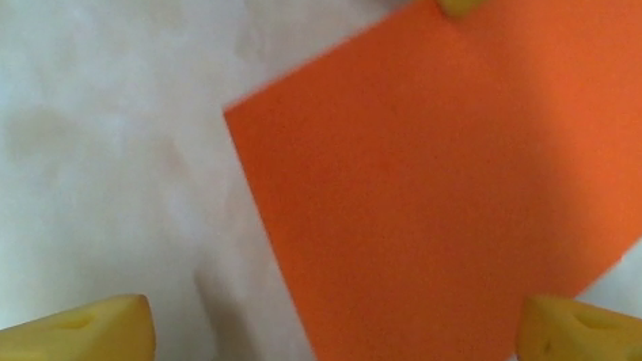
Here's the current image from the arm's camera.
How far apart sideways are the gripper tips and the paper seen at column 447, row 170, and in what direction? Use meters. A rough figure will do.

Right: 0.03 m.

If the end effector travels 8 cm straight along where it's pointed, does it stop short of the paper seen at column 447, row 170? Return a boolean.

False

